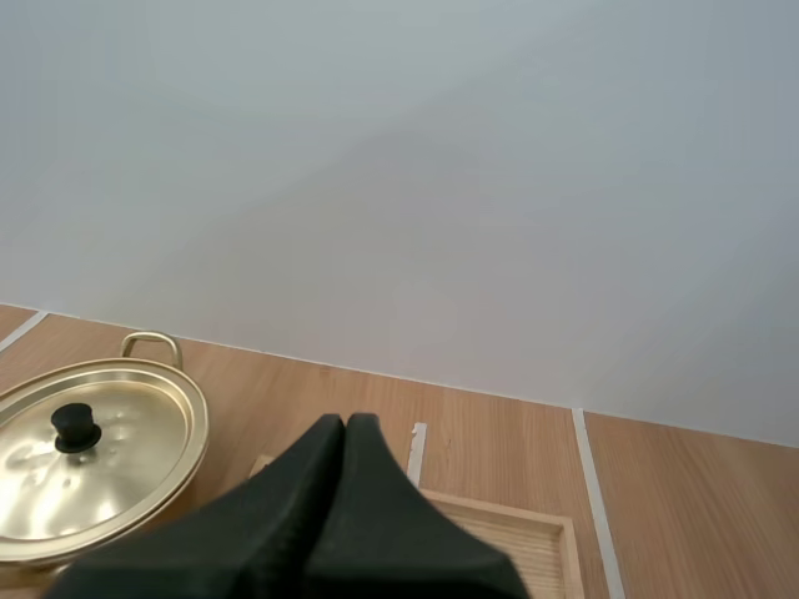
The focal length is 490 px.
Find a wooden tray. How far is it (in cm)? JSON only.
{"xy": [539, 542], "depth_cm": 38.0}
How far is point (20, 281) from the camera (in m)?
0.54
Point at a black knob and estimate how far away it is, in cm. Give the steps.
Pixel: (79, 433)
Edges: (72, 403), (80, 451)
Size in pixels = √((80 − 72)² + (451 − 403)²) = 49 px
Physical size ≈ 3.3 cm
Distance from the camera = focal length × physical size / size in pixels = 490 × 3.3 / 49 = 33.0 cm
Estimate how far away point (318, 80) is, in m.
0.37
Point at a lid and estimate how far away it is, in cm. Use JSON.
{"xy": [104, 437], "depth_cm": 34.0}
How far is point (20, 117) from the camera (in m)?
0.42
